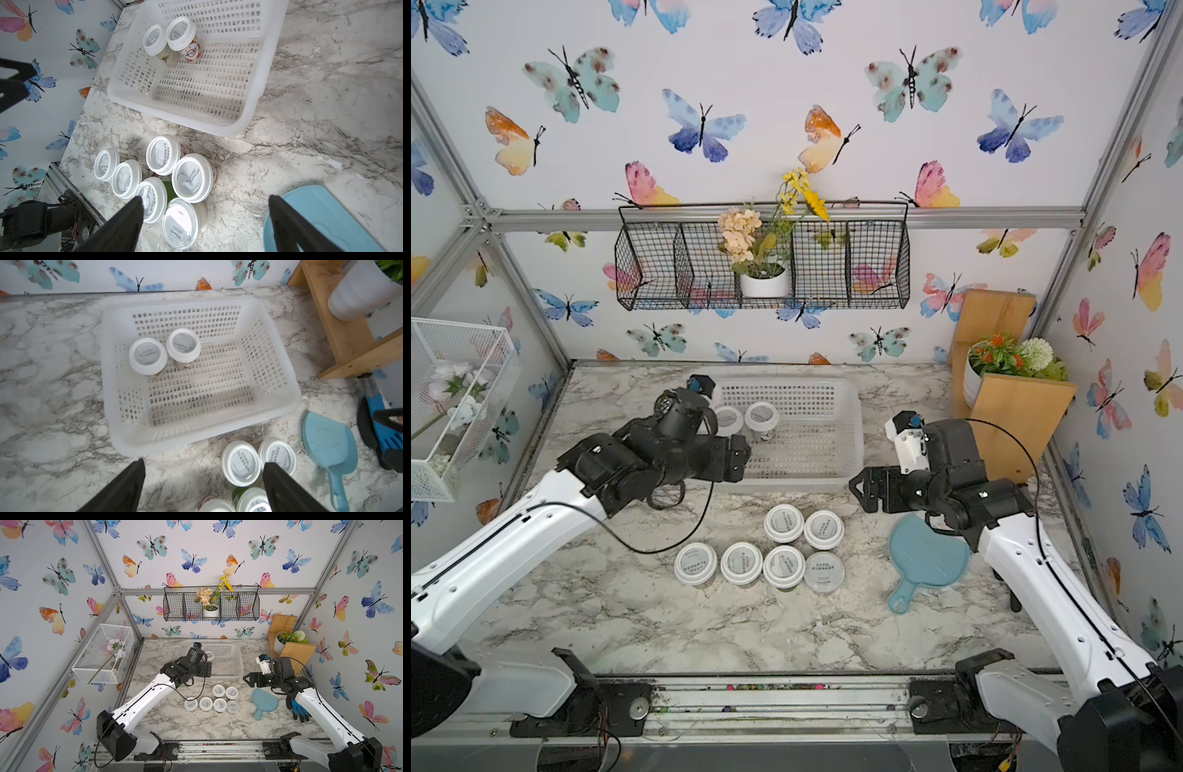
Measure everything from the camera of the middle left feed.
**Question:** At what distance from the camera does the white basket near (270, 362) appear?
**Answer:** about 30.9cm

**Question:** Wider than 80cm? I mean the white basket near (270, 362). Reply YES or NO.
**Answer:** NO

